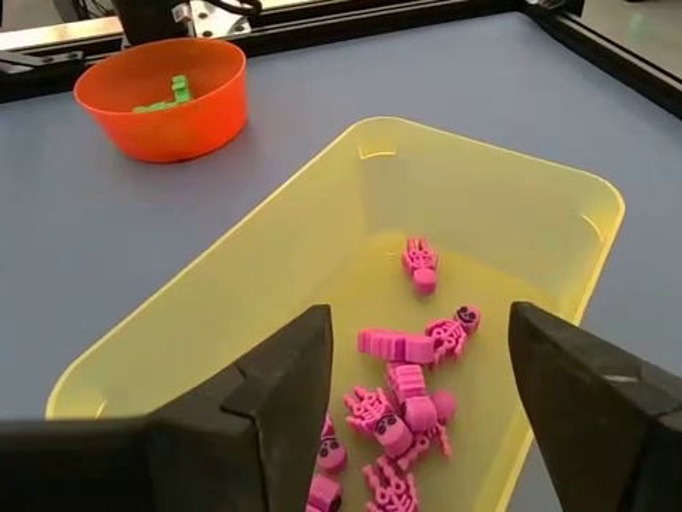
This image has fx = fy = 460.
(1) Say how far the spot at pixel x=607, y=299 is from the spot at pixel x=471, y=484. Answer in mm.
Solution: Roughly 118 mm.
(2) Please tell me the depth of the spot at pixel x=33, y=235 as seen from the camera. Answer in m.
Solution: Somewhere near 0.296 m.
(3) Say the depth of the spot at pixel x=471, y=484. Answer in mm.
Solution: It's about 165 mm away.
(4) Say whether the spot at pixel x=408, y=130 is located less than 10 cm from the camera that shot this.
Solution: no
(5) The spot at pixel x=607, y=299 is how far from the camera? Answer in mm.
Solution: The spot at pixel x=607, y=299 sits about 219 mm away.
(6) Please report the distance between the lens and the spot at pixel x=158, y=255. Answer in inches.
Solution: The camera is 10.7 in from the spot at pixel x=158, y=255.
